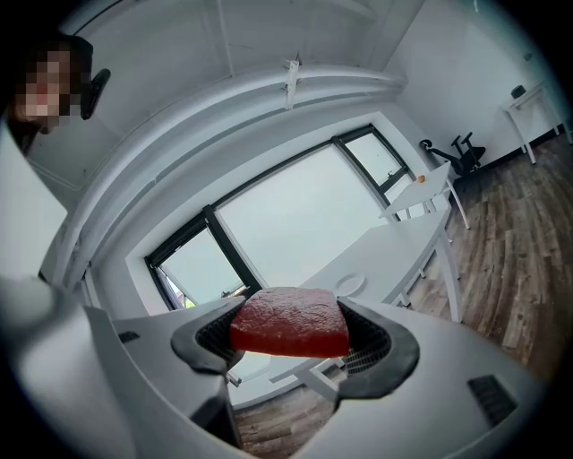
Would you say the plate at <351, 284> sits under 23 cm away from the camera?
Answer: no
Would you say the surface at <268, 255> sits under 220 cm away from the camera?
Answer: yes
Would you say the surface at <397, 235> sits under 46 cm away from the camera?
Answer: no
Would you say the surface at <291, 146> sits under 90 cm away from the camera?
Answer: no
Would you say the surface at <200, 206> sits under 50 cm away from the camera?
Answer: no
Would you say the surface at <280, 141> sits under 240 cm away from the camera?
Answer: yes
